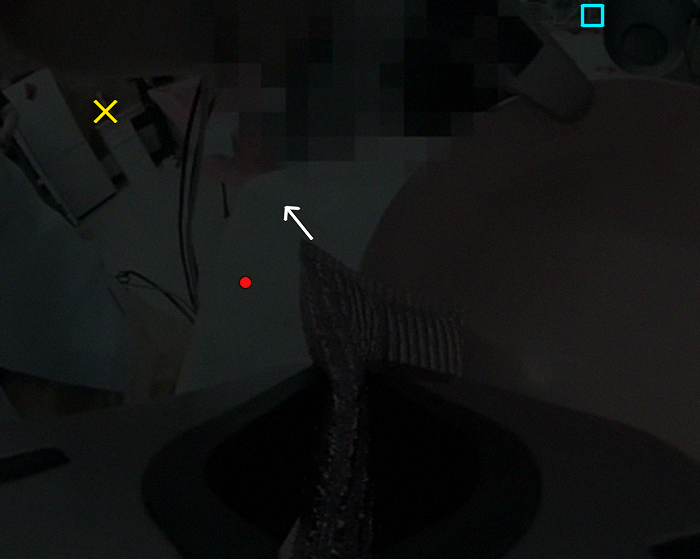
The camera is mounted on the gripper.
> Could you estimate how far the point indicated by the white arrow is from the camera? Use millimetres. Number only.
315
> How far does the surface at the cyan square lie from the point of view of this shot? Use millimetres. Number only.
1723
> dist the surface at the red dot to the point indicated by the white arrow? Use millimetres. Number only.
100
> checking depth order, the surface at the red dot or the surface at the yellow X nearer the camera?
surface at the red dot
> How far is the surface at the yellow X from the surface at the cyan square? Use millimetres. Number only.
5345
